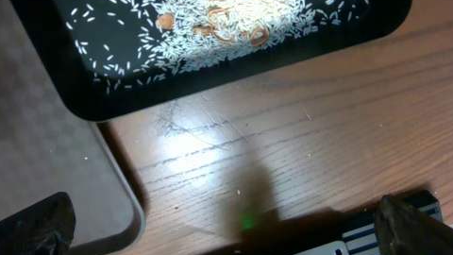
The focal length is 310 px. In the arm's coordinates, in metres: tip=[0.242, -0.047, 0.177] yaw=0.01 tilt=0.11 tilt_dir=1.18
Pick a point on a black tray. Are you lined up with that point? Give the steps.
Black tray: pixel (96, 106)
Going straight down, the gripper lands at: (213, 88)
Offset right in the image ≈ -0.101 m
Offset up in the image ≈ -0.019 m
Image right, in the arm's axes = (cos(yaw), sin(yaw)) = (cos(0.01), sin(0.01)) = (1.000, 0.010)
Image up, in the arm's axes = (-sin(yaw), cos(yaw)) = (-0.010, 1.000)
Move = offset right × image right + offset up × image up = -0.101 × (1.000, 0.010) + (-0.019) × (-0.010, 1.000) = (-0.101, -0.020) m
Goal = tip + move = (0.242, -0.047) + (-0.101, -0.020) = (0.141, -0.067) m
Distance to move = √((-0.101)² + (-0.020)²) = 0.103 m
Lined up (within 0.02 m)? 0.103 ≥ 0.02, so no
